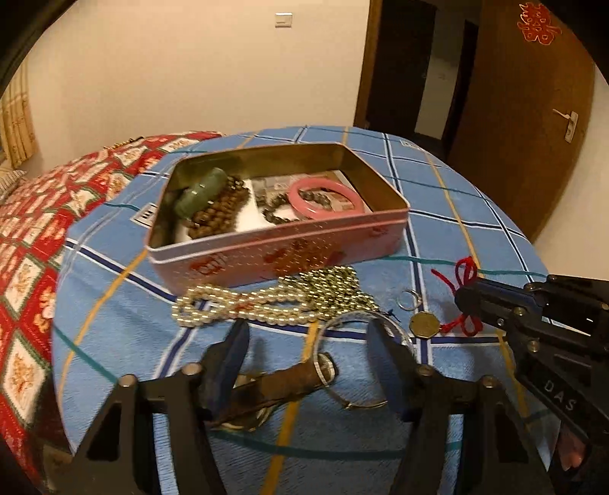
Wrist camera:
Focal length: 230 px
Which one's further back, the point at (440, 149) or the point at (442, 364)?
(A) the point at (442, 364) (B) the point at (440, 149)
(B) the point at (440, 149)
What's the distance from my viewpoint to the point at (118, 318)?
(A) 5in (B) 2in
(A) 5in
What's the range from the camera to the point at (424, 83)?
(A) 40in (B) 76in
(B) 76in
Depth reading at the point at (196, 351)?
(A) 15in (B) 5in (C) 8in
(B) 5in
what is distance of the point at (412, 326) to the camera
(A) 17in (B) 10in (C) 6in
(C) 6in
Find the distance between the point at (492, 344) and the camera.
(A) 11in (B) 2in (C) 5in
(C) 5in
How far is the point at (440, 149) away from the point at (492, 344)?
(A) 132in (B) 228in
(A) 132in
